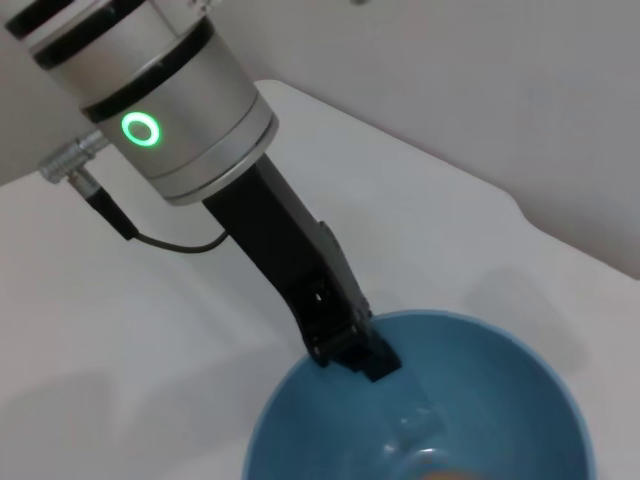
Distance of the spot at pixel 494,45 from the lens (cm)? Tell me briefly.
47.7 centimetres.

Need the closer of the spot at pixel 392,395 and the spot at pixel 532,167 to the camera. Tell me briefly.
Going with the spot at pixel 392,395.

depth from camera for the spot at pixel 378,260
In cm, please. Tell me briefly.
Its depth is about 50.2 centimetres.

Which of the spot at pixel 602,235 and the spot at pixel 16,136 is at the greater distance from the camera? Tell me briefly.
The spot at pixel 16,136 is further away.

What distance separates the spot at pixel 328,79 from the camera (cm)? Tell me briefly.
The camera is 68.6 centimetres from the spot at pixel 328,79.

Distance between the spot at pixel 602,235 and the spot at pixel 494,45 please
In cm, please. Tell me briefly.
About 17.6 centimetres.

